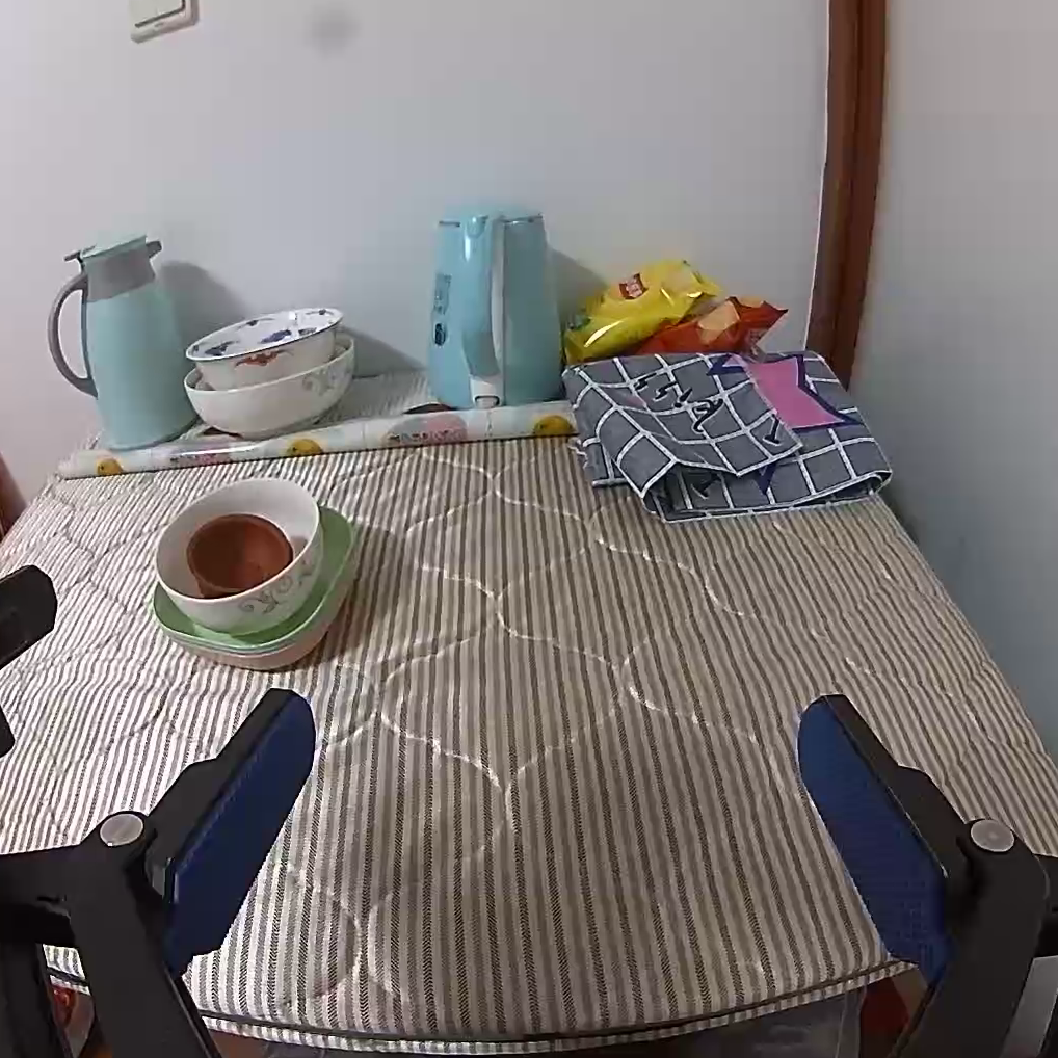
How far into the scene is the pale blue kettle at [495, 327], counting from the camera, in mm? 585
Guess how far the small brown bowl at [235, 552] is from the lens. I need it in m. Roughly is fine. 0.40
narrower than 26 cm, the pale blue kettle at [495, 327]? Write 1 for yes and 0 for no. 1
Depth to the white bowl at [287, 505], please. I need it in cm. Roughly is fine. 42
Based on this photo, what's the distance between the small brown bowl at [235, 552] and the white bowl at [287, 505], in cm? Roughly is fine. 5
